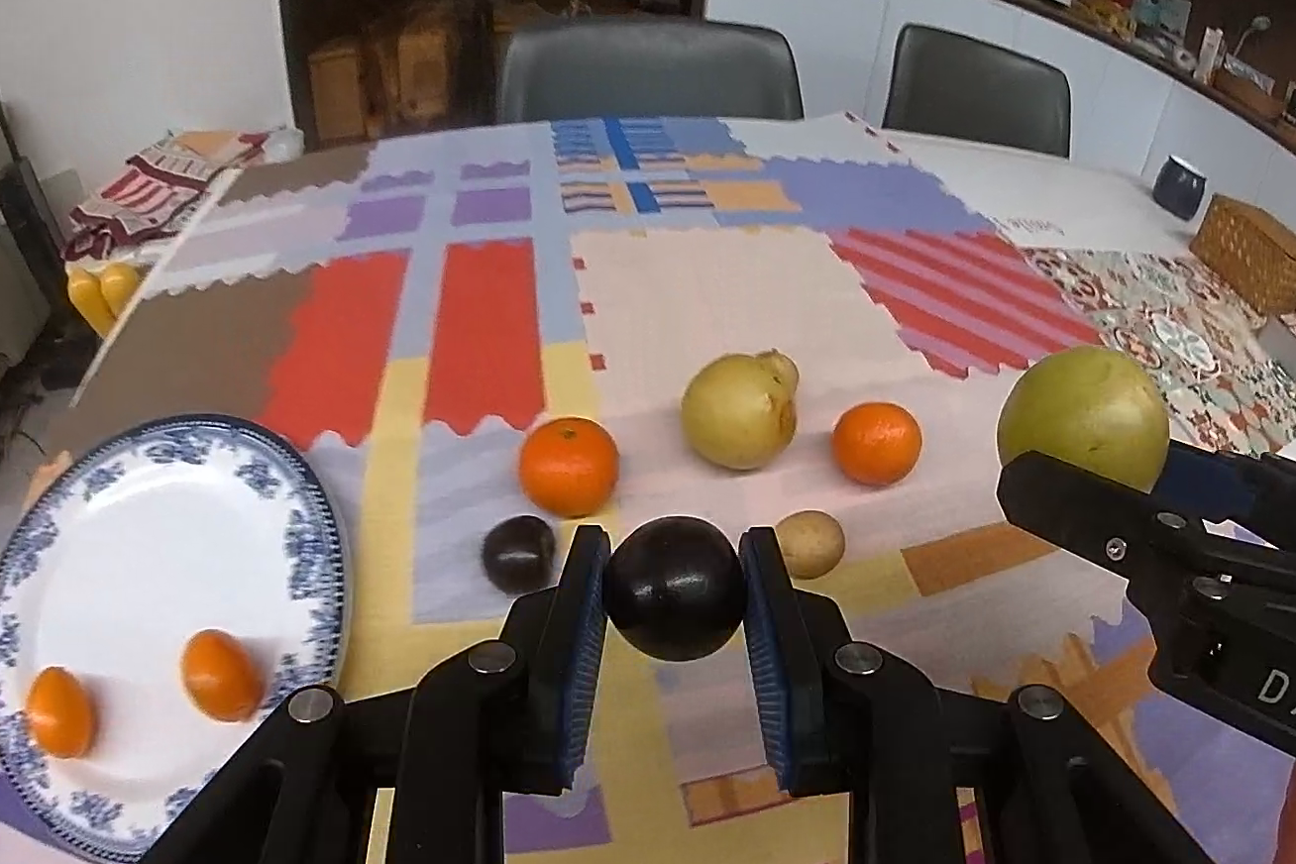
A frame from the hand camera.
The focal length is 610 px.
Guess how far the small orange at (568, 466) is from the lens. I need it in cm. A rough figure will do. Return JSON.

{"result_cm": 23}

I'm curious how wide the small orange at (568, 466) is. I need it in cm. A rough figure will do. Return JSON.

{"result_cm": 4}

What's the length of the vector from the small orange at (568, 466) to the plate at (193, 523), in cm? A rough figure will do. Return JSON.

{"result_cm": 18}

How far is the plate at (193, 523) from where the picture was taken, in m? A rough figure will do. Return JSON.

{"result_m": 0.21}

